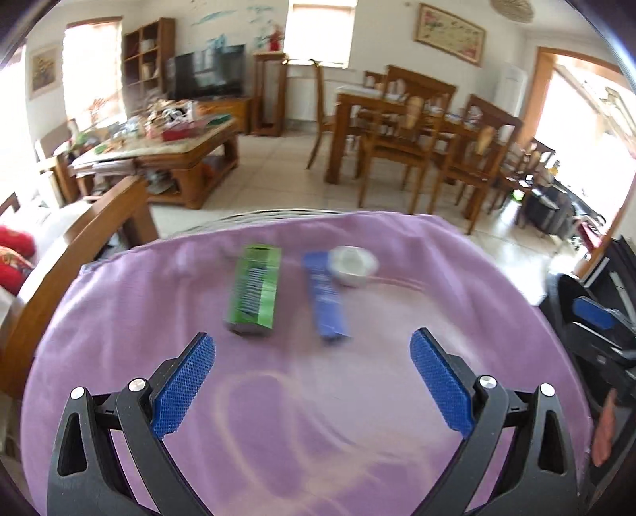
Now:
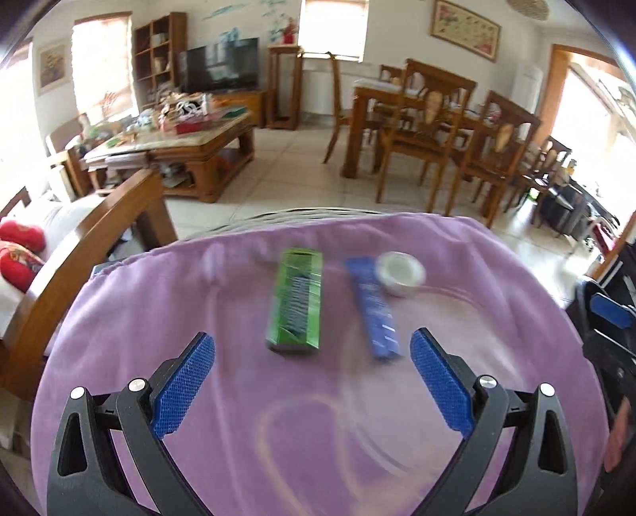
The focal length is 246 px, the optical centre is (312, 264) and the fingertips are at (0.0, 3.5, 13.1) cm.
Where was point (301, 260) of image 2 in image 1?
[259, 254]
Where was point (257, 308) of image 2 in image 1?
[221, 296]
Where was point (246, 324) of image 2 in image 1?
[212, 310]
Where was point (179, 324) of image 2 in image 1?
[155, 311]
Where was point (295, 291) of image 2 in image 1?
[253, 280]
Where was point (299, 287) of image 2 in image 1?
[256, 277]
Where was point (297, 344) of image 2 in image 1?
[254, 327]
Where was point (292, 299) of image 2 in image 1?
[251, 287]
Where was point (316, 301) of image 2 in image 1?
[272, 290]
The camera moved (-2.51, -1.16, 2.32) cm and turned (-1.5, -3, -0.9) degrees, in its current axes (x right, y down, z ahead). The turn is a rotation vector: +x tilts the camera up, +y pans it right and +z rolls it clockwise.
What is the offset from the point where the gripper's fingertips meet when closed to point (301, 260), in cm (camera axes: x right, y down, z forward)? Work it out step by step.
Same point in image 1: (259, 254)
Lens distortion: small
Without the rotation = (259, 254) rotated by (1.5, 3, 0.9) degrees = (272, 247)
Parallax in x = 272 - 301 = -29 px
Pixels from centre = 272 - 312 = -40 px
Depth = (focal length · move right - pixels from centre · move ahead) / parallax = (246 · (-2.51) - (-40) · 2.32) / (-29) = (-617.46 - (-92.8)) / (-29) = -524.66 / (-29) = 18.1 cm
Right of the camera = (x - centre x) · depth / focal length = (301 - 312) · 18.1 / 246 = -0.8 cm
Down from the camera = (y - centre y) · depth / focal length = (260 - 264) · 18.1 / 246 = -0.3 cm
Offset = (right, down, depth) - fingertips = (-0.8, -0.3, 18.1) - (0.0, 3.5, 13.1) = (-0.8, -3.8, 5.0) cm
Is that point where the fingertips would close? no
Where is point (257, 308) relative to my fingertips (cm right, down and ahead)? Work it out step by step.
Same point in image 1: (221, 296)
Lens distortion: too large to triangulate
Depth by eye ≈ 17.1 cm
Right of the camera ≈ -4.0 cm
Down from the camera ≈ 3.1 cm
Offset = (right, down, depth) - fingertips = (-4.0, 3.1, 17.1) - (0.0, 3.5, 13.1) = (-4.0, -0.4, 4.0) cm
Is that point where the fingertips would close? no
